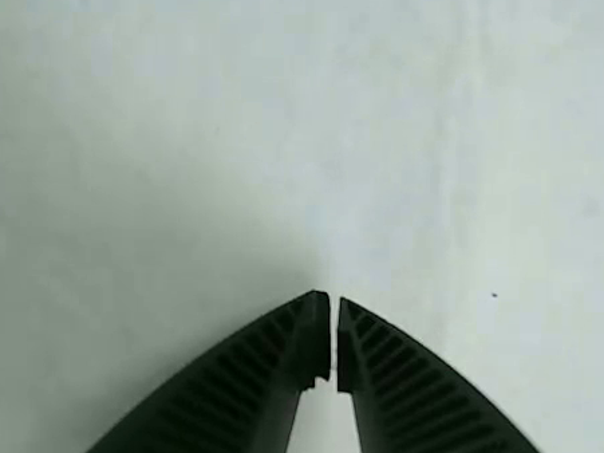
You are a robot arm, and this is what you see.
For the spot at pixel column 406, row 445 versus the spot at pixel column 354, row 87, closer to the camera is the spot at pixel column 406, row 445.
Between the spot at pixel column 560, row 0 and the spot at pixel column 162, row 433, the one more in the foreground is the spot at pixel column 162, row 433.
The photo places the spot at pixel column 433, row 445 at a depth of 8.6 centimetres.
